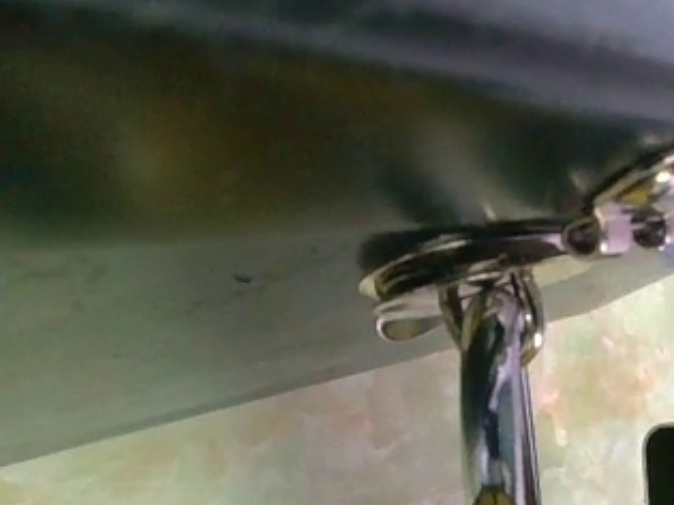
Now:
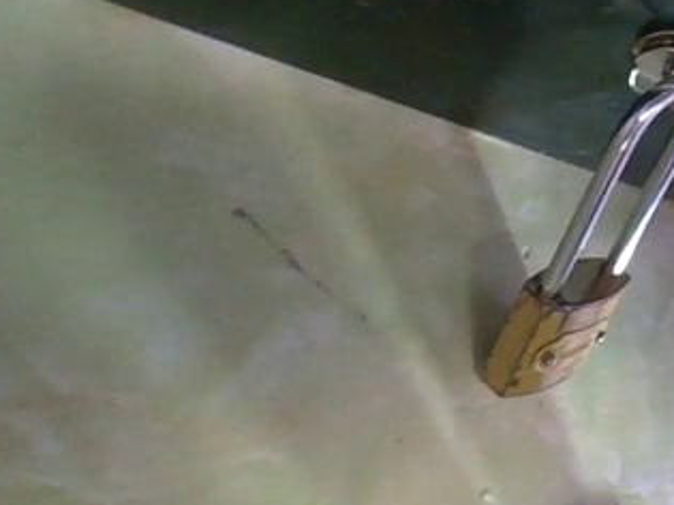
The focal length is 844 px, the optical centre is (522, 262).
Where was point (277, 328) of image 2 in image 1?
out of view
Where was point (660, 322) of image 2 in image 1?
out of view
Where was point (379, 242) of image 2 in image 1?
out of view
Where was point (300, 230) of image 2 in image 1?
out of view
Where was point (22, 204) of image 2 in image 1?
out of view
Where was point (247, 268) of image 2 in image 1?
out of view
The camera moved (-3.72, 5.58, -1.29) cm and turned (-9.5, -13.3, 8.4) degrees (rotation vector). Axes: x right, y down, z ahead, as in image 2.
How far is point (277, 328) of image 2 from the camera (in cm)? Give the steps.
Match in image 1: out of view, so can't triangulate
Depth ≈ 14.5 cm
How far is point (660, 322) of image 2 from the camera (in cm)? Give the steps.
Match in image 1: out of view, so can't triangulate
Depth ≈ 23.8 cm
